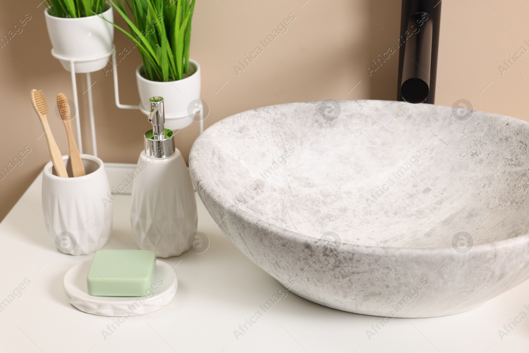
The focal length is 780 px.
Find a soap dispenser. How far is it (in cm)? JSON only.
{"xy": [162, 192], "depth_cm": 85.3}
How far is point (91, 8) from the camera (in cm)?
92.9
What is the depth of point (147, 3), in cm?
88.2
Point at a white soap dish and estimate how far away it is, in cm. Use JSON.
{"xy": [120, 302], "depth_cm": 78.3}
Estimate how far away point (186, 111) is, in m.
0.941
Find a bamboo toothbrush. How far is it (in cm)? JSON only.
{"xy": [47, 132], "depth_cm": 85.5}
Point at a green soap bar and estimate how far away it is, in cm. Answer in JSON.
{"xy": [121, 273], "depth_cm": 79.3}
